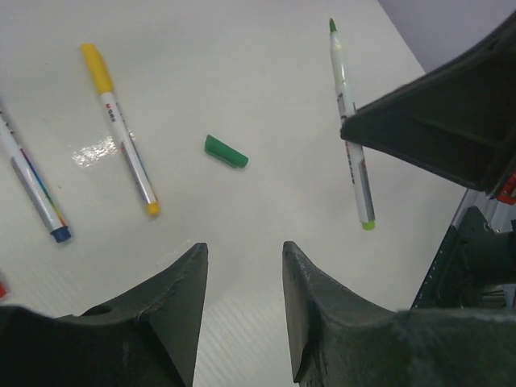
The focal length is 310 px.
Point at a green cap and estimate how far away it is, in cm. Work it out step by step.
Pixel: (215, 148)
Edges: (205, 142), (245, 165)
Size in the image = sqrt((245 - 205)^2 + (165 - 142)^2) = 46 px
Actual size ≈ 4.1 cm
Depth = focal length * actual size / size in the image = 310 * 4.1 / 46 = 27.6 cm
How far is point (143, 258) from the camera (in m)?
0.223
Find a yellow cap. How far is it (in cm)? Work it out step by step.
Pixel: (93, 60)
Edges: (88, 43), (106, 91)
Size in the image = sqrt((106 - 88)^2 + (91 - 43)^2) = 51 px
Actual size ≈ 4.0 cm
Depth = focal length * actual size / size in the image = 310 * 4.0 / 51 = 24.3 cm
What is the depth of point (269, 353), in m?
0.250
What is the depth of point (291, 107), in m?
0.349
